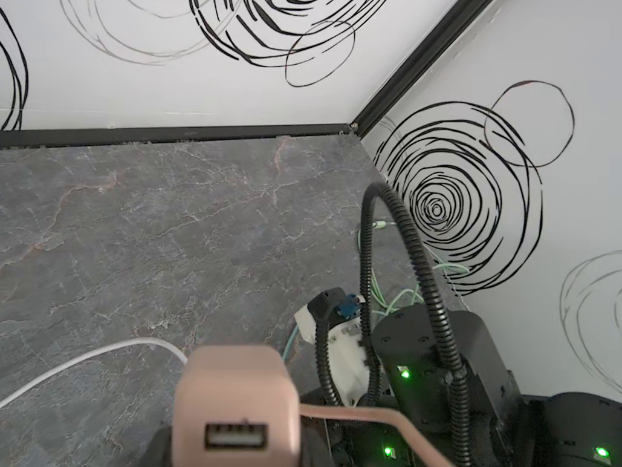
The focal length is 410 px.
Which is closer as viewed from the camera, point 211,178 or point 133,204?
point 133,204

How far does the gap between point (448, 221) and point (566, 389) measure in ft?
0.942

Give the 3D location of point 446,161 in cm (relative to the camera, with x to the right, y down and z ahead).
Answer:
(23.1, -12.1, 77.0)

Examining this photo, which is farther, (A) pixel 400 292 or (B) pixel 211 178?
(A) pixel 400 292

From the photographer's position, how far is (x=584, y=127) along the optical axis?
2.078ft

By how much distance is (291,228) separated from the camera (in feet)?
1.908

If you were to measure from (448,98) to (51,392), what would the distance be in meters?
0.717

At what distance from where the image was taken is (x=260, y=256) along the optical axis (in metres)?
0.526

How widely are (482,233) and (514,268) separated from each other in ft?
0.228

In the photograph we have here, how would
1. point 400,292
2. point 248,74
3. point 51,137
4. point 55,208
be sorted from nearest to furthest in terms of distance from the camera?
point 55,208, point 51,137, point 248,74, point 400,292

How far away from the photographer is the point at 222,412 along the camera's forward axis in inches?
2.96

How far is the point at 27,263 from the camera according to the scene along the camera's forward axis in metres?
0.352

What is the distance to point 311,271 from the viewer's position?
56.4 cm

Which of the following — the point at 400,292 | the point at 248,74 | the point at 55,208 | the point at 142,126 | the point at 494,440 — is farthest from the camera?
the point at 400,292

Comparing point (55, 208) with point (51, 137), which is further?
point (51, 137)

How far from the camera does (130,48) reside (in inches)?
17.11

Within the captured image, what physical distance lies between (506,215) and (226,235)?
465mm

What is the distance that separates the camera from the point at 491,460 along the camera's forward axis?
0.872 ft

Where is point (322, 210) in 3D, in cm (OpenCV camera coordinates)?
(1.2, -3.4, 64.0)

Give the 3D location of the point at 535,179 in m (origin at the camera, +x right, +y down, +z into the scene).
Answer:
(0.329, -0.078, 0.682)

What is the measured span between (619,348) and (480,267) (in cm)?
19.4

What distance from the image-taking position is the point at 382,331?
1.012ft
